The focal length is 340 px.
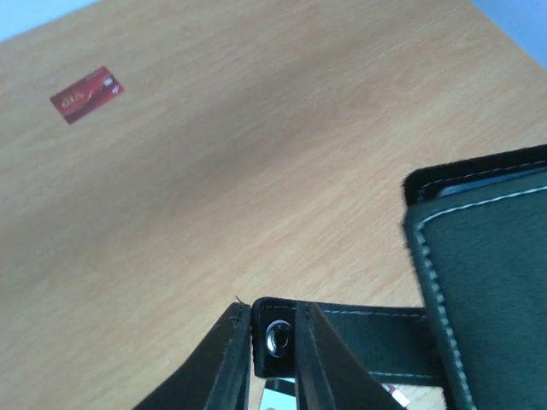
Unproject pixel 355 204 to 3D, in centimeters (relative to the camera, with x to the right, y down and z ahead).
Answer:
(10.3, 0.3, 40.8)

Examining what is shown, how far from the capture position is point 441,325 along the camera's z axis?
0.250ft

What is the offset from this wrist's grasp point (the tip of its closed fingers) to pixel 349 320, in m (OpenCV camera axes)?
(0.022, 0.000, 0.001)

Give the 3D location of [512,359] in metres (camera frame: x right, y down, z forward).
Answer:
(0.053, 0.035, 0.073)

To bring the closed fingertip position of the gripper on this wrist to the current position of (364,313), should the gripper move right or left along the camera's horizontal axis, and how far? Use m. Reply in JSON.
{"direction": "right", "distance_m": 0.027}

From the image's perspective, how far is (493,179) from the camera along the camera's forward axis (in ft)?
0.25

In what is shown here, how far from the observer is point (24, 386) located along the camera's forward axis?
0.34 metres

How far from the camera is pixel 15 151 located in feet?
1.37

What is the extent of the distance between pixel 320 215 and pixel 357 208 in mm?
47

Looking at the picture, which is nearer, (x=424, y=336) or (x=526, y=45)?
(x=424, y=336)

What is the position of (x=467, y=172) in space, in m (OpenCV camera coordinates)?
(0.047, -0.007, 0.079)

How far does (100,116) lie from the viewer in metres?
0.44

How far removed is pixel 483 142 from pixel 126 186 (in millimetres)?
465

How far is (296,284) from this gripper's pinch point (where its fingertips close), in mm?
288

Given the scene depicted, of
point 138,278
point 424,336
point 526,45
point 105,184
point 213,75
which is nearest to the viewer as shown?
point 424,336

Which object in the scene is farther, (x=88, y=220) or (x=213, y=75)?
(x=213, y=75)

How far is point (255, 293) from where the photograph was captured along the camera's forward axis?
14.62 inches

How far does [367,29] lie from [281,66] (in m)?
0.15

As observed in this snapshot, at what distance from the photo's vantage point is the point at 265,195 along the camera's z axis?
0.41 m

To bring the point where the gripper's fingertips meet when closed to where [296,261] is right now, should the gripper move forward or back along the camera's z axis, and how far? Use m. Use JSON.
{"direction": "forward", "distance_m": 0.289}

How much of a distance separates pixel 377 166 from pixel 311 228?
4.70 inches

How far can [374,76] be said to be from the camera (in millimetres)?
471

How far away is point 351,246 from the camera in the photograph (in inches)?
15.42

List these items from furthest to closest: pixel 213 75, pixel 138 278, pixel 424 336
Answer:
pixel 213 75 → pixel 138 278 → pixel 424 336

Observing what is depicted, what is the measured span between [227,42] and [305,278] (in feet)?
1.15

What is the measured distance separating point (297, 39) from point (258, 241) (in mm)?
305
